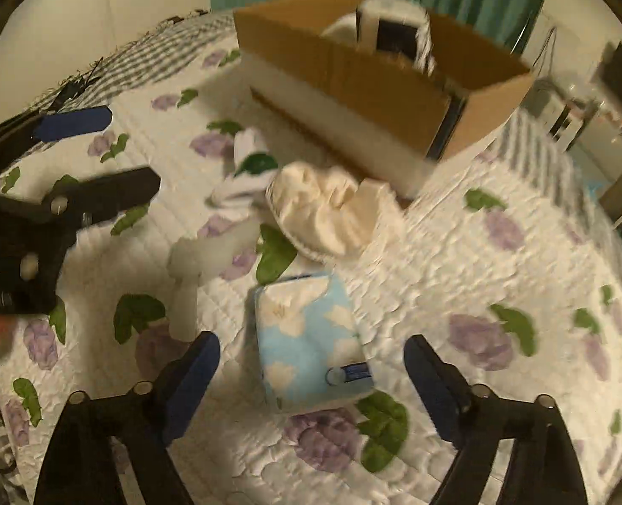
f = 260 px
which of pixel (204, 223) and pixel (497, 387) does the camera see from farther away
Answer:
pixel (204, 223)
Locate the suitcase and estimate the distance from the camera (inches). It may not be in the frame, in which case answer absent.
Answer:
absent
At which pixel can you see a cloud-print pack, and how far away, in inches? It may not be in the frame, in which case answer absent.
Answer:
(309, 339), 4.9in
